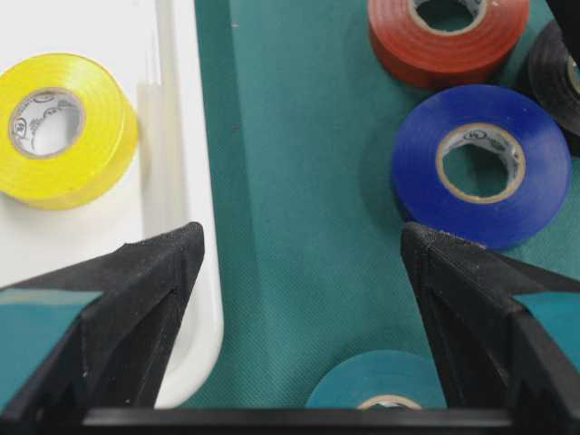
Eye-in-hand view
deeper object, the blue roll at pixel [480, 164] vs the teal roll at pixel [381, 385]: blue roll
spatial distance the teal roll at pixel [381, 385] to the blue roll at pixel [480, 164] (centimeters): 11.3
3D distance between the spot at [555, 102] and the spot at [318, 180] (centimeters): 11.2
